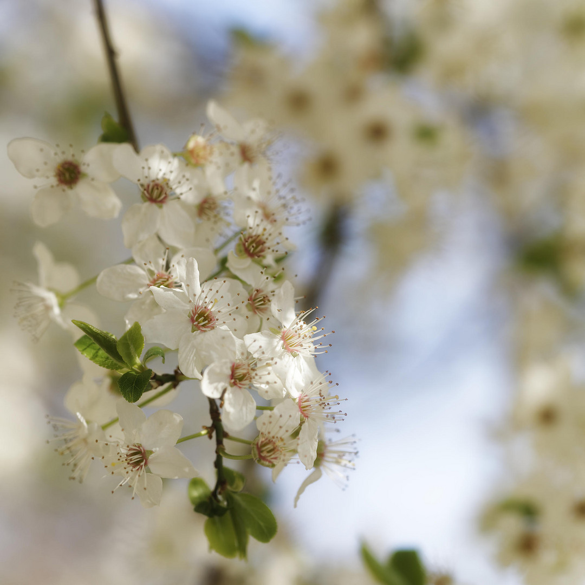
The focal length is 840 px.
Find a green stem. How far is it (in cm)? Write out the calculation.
Pixel: (141, 404)
Edges: (102, 428), (175, 385)
Apparent span = sqrt((175 - 102)^2 + (428 - 385)^2) = 85 px
Real span: about 1.7 cm
Distance = focal length * real span / apparent span = 840 * 1.7 / 85 = 16.8 cm
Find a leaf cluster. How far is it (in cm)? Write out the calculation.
Pixel: (121, 357)
Edges: (73, 319), (150, 380)
Apparent span = sqrt((150 - 73)^2 + (380 - 319)^2) = 98 px
Real span: about 1.8 cm
Distance = focal length * real span / apparent span = 840 * 1.8 / 98 = 15.4 cm
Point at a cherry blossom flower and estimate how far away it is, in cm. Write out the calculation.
Pixel: (197, 319)
Edges: (192, 377), (196, 261)
Apparent span = sqrt((196 - 192)^2 + (377 - 261)^2) = 116 px
Real span: about 2.1 cm
Distance = focal length * real span / apparent span = 840 * 2.1 / 116 = 15.2 cm
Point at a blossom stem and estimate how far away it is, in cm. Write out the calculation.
Pixel: (219, 448)
Edges: (214, 399), (218, 501)
Apparent span = sqrt((218 - 214)^2 + (501 - 399)^2) = 102 px
Real span: about 1.9 cm
Distance = focal length * real span / apparent span = 840 * 1.9 / 102 = 15.6 cm
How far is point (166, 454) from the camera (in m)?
0.15
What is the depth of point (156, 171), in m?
0.17
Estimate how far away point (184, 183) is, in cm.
17.5
